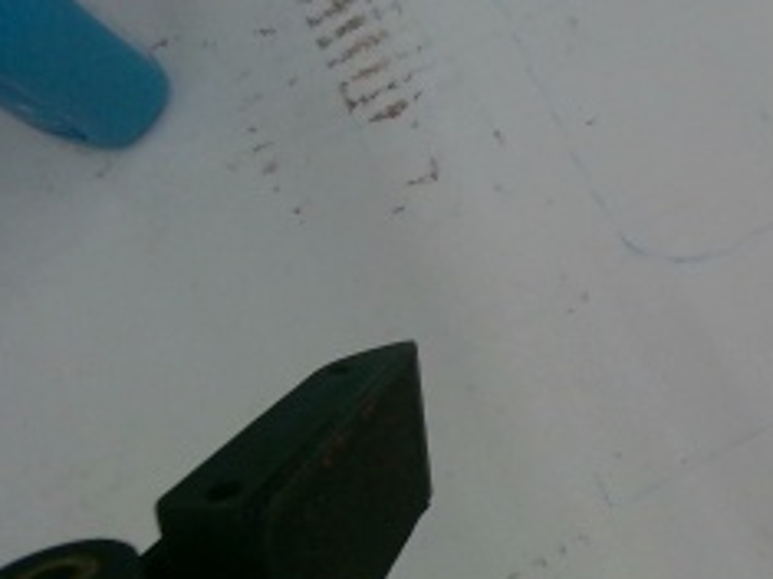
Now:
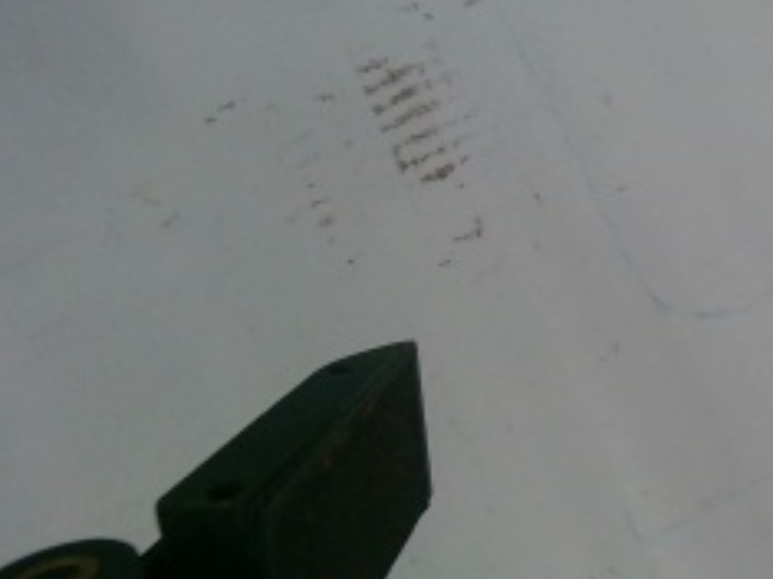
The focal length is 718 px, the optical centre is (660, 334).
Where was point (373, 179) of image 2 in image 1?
[319, 120]
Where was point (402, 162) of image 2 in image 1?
[350, 101]
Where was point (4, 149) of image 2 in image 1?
out of view
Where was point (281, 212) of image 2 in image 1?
[221, 159]
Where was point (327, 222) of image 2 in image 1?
[271, 168]
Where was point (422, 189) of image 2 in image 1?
[373, 129]
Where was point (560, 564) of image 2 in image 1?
[528, 531]
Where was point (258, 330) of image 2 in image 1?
[201, 287]
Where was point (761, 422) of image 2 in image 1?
[745, 376]
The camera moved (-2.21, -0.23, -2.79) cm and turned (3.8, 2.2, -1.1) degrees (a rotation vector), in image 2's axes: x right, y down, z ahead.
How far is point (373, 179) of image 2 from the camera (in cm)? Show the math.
In image 1: (319, 120)
Lens distortion: small
Without the rotation = (319, 120) rotated by (-3.8, -2.2, 1.1) degrees = (295, 161)
Shift in x = 295 - 373 = -78 px
Pixels from centre = 295 - 660 = -365 px
Depth = (focal length * move right - pixels from centre * move ahead) / shift = (718 * (-2.21) - (-365) * (-2.79)) / (-78) = (-1586.78 - 1018.35) / (-78) = -2605.13 / (-78) = 33.4 cm
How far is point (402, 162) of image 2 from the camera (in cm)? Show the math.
In image 1: (350, 101)
Lens distortion: small
Without the rotation = (350, 101) rotated by (-3.8, -2.2, 1.1) degrees = (327, 143)
Shift in x = 327 - 402 = -75 px
Pixels from centre = 327 - 660 = -333 px
Depth = (focal length * move right - pixels from centre * move ahead) / shift = (718 * (-2.21) - (-333) * (-2.79)) / (-75) = (-1586.78 - 929.07) / (-75) = -2515.85 / (-75) = 33.5 cm
